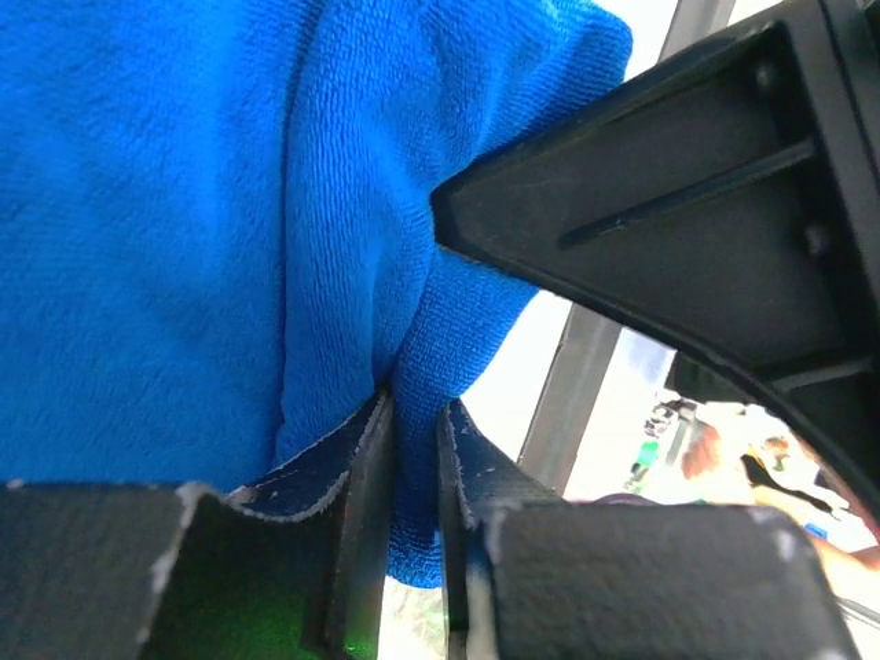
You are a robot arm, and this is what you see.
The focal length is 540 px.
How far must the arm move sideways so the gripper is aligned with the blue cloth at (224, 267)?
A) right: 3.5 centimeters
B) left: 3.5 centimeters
B) left: 3.5 centimeters
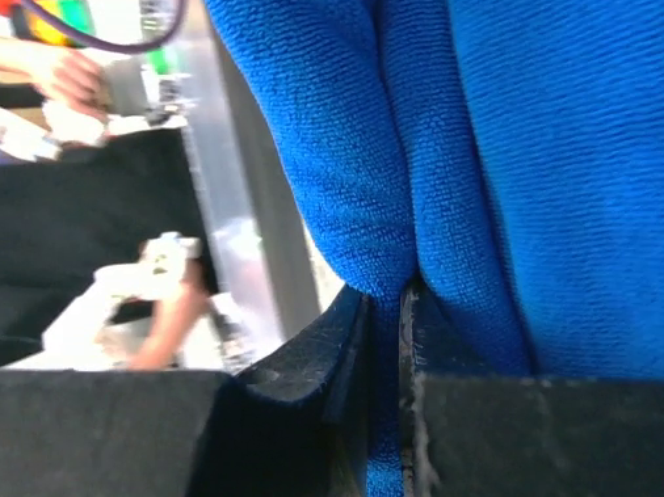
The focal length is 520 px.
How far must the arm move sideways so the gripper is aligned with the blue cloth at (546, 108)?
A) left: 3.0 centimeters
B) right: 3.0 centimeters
B) right: 3.0 centimeters
